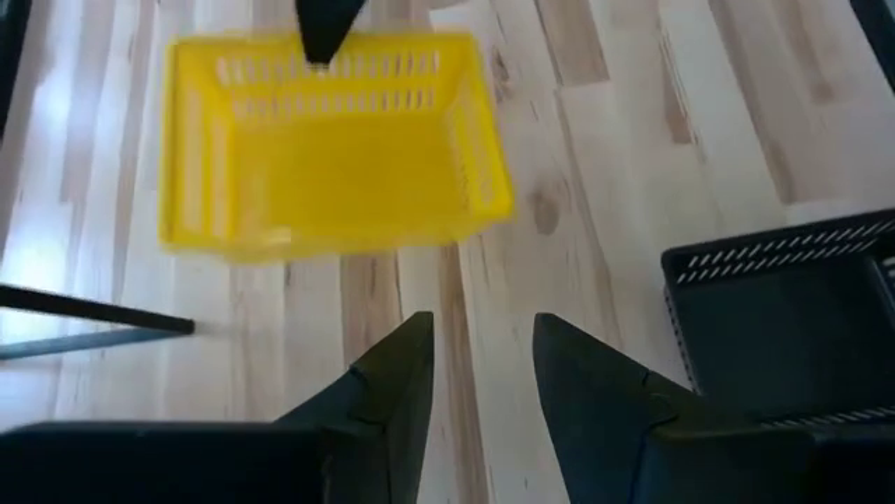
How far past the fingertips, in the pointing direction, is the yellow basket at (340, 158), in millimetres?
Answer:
Still 195 millimetres.
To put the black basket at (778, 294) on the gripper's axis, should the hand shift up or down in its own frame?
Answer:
Move down.
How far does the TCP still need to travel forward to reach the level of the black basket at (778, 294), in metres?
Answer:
That'd be 0.166 metres.
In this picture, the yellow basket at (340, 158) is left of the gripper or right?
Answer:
Left!
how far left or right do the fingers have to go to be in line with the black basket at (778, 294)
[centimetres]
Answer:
From here, 19.9 centimetres right.
